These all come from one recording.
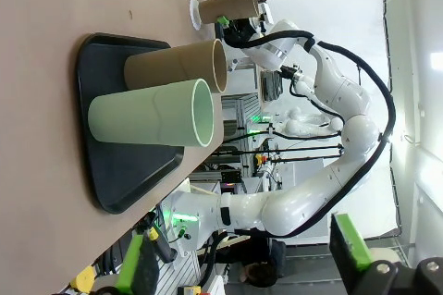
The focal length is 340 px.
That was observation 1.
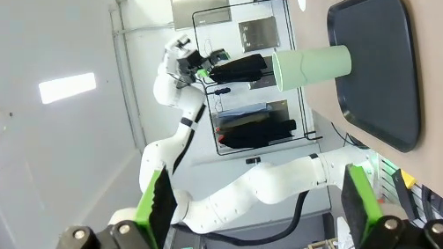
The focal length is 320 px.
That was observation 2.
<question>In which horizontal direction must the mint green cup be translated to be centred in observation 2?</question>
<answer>Left.</answer>
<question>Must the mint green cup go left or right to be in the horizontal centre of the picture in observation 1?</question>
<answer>Right.</answer>
